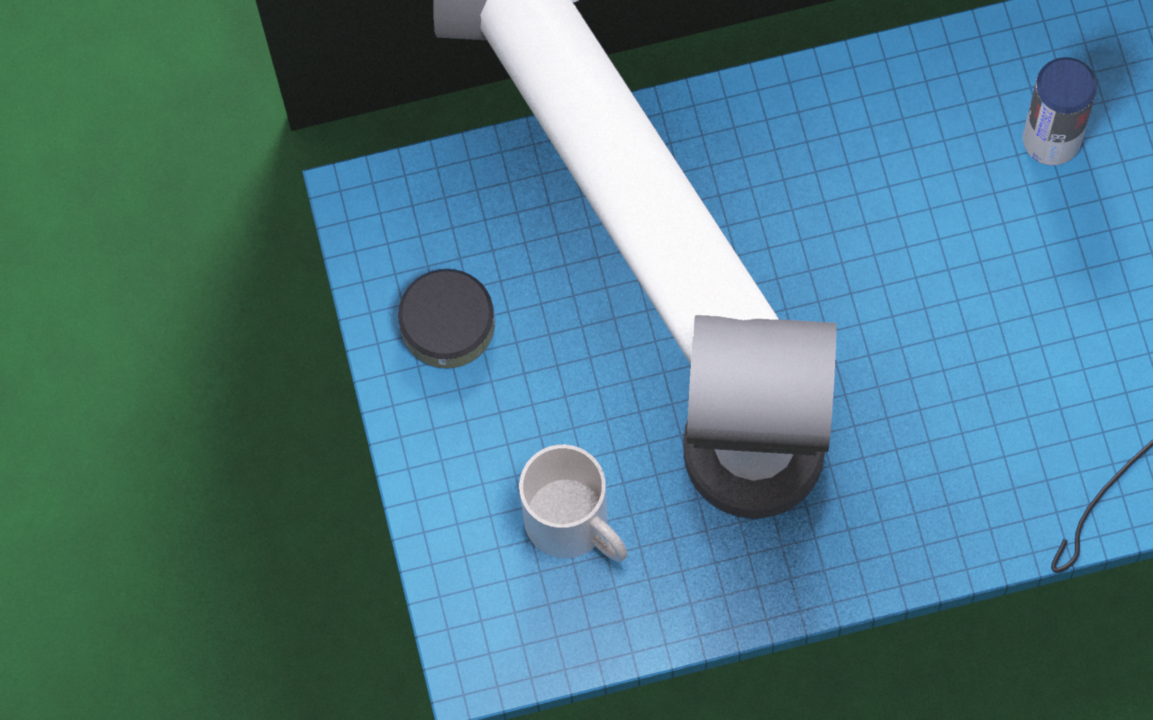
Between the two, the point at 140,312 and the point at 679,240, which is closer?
the point at 679,240

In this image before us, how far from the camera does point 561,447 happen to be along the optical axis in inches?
120.59

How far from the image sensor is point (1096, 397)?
3171 mm

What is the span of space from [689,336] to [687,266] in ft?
0.17

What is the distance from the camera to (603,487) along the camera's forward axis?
305.1cm

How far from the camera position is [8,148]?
4067 millimetres

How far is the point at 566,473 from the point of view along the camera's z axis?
313.8cm

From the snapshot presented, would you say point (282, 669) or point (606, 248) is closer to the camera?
point (606, 248)

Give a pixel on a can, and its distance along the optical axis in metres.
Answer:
[1059, 111], 3.116 metres

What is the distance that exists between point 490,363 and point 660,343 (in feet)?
0.50

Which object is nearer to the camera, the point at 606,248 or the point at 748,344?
the point at 748,344

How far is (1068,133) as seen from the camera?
10.378ft

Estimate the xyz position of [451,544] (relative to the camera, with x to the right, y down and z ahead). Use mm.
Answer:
(-110, 162, 3145)

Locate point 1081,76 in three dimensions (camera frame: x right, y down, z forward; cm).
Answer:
(44.0, -24.8, 312.2)

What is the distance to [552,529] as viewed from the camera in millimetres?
3051

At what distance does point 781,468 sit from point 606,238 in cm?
27.8

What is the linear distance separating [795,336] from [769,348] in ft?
0.07

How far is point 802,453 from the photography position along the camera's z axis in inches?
117.77
